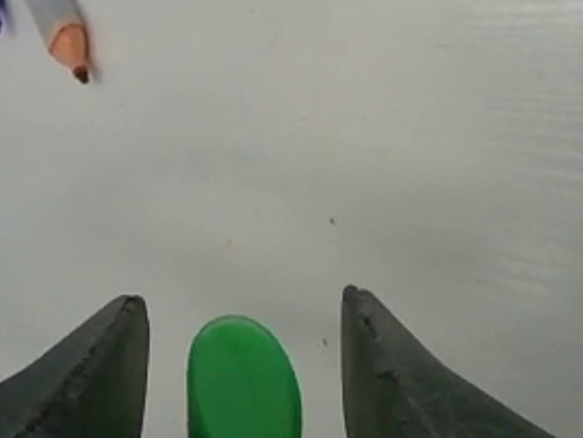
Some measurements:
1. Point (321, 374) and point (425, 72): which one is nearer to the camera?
Pretty sure it's point (425, 72).
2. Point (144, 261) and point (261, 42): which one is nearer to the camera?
Pretty sure it's point (261, 42).
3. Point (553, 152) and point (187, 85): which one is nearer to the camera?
Pretty sure it's point (553, 152).
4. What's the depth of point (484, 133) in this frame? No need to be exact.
The camera is 25 centimetres from point (484, 133).
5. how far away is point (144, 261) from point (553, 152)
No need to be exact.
Close to 21 centimetres.
